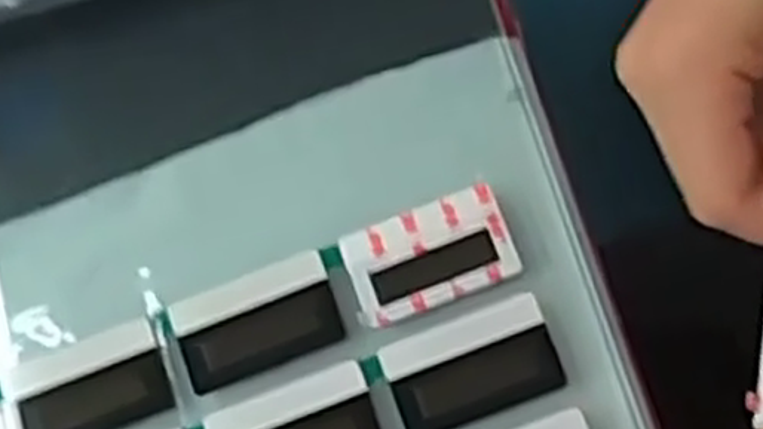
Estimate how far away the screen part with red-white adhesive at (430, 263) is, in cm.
36.2
